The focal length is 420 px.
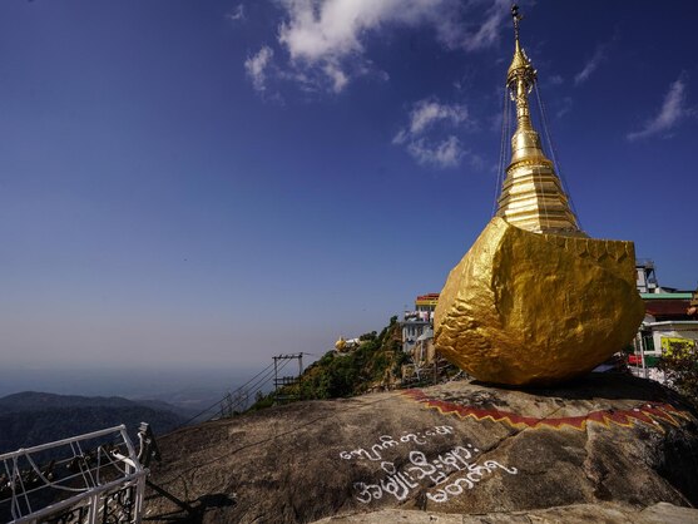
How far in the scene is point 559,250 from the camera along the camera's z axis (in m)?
9.56

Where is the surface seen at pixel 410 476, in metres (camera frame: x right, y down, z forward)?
(1.05, 3.66, 7.06)

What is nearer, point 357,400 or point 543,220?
point 357,400

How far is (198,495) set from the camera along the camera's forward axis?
6.51 meters

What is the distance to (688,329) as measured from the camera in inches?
1125

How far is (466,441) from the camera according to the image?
7.99m

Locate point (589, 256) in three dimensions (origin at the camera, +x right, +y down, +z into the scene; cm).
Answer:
(574, -13, 985)

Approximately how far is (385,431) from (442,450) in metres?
1.16

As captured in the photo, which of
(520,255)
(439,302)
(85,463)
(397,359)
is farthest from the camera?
(397,359)

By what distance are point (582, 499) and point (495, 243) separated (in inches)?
202

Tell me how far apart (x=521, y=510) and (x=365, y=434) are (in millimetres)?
2966

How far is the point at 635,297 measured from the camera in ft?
33.1

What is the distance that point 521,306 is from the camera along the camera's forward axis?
9.27 m

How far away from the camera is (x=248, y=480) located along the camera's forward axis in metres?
6.79

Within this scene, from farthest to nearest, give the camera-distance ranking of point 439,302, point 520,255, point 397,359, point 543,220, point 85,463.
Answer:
point 397,359 → point 543,220 → point 439,302 → point 520,255 → point 85,463

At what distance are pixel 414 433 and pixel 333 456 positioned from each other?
1759 mm

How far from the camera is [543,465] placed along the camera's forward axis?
7.35m

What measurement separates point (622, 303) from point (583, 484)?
459 cm

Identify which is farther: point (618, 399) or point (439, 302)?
point (439, 302)

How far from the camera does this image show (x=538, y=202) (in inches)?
667

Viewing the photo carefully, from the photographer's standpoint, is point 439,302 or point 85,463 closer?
point 85,463

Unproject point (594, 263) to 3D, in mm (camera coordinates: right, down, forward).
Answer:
(5770, 51, 9706)

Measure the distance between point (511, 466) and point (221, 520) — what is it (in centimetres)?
489
